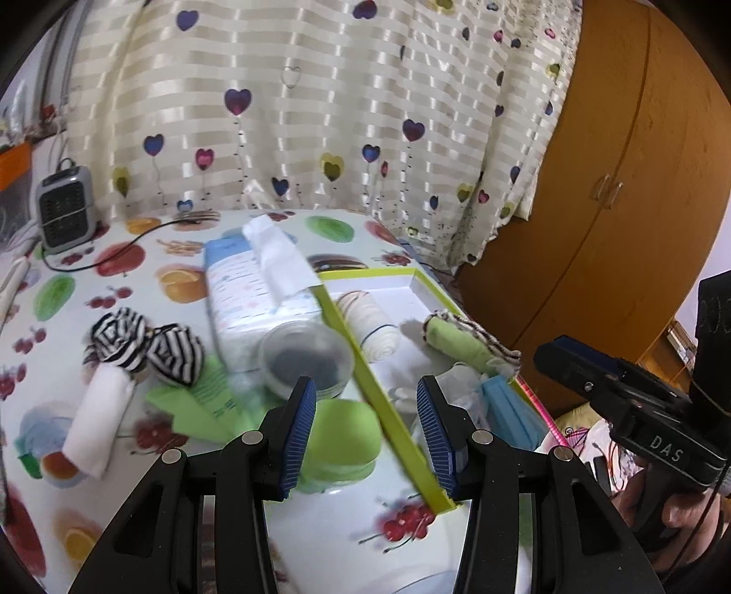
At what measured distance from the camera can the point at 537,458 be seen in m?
0.07

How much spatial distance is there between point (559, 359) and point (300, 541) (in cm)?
20.3

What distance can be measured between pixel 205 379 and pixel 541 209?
1.05m

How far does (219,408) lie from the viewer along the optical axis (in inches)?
7.55

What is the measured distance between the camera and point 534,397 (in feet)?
1.01

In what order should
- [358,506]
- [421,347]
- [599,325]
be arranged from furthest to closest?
1. [599,325]
2. [421,347]
3. [358,506]

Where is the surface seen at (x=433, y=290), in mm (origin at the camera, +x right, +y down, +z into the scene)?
(93, -27, 373)

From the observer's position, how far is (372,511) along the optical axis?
173 mm

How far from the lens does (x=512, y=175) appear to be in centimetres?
75.4

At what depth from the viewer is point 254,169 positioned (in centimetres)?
55.6

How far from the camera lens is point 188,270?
313 millimetres

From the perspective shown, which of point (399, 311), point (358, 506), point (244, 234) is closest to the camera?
point (358, 506)

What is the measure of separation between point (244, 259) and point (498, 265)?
0.99 metres

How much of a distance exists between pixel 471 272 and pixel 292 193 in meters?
0.80

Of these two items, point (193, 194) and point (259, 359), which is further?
point (193, 194)

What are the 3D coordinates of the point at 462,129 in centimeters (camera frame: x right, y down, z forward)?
(29.0, -53.9, 67.7)

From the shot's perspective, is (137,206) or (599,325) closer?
(137,206)

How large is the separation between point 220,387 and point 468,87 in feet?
2.92

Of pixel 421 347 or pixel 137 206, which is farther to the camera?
pixel 137 206

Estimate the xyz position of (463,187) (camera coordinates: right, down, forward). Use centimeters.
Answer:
(33.5, -41.5, 84.6)

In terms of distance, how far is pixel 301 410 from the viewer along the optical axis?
0.315ft

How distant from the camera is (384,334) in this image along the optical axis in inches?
9.91

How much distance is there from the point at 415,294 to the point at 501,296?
763 mm
